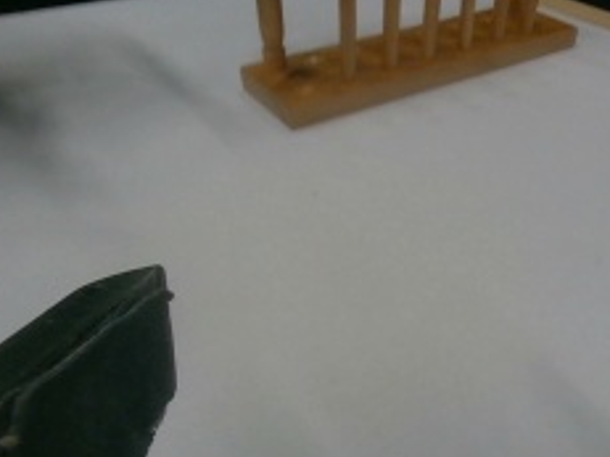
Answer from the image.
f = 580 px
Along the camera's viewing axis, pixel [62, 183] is 30.4 centimeters out.
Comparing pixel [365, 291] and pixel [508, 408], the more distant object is pixel [365, 291].
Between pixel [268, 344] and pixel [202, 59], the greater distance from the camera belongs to pixel [202, 59].
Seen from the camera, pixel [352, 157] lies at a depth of 30.7 centimeters.
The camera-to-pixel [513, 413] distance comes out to 17.4 centimeters.
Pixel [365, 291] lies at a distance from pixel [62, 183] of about 16.9 centimeters.
